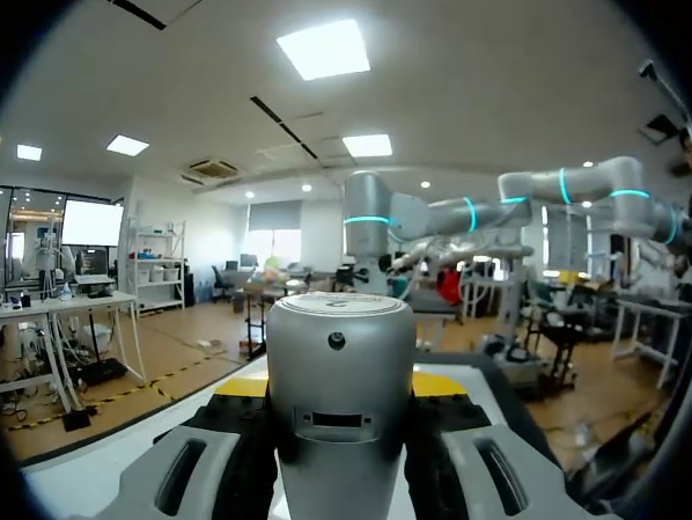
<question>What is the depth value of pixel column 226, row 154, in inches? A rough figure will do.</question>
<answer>125 in</answer>
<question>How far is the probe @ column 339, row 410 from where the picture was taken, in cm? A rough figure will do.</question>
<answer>6 cm</answer>
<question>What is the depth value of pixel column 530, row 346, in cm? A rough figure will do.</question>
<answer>206 cm</answer>
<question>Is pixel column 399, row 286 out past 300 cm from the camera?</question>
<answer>Nope</answer>
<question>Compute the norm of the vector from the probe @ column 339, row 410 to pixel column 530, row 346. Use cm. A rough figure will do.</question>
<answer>303 cm</answer>
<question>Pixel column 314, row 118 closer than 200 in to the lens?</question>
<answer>Yep</answer>
